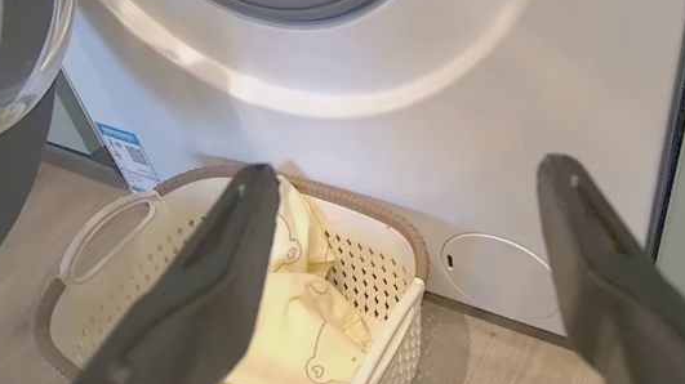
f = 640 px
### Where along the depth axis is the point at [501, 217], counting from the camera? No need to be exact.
about 0.49 m

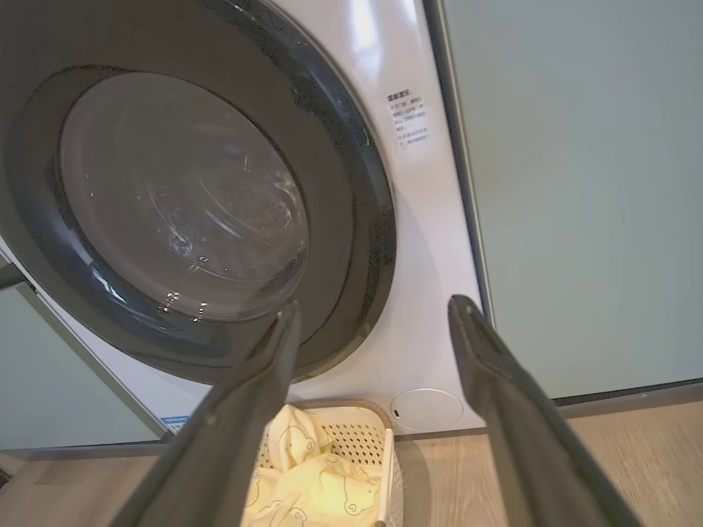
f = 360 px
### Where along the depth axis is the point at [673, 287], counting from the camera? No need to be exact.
about 0.37 m

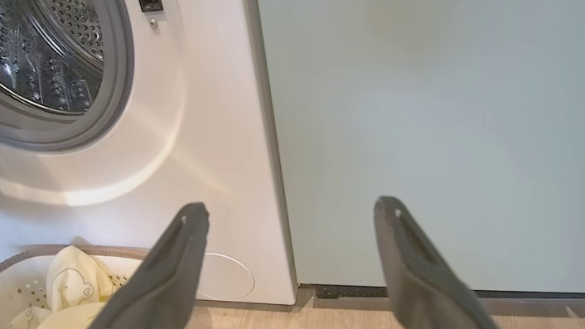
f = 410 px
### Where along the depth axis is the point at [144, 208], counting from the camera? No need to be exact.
about 0.53 m

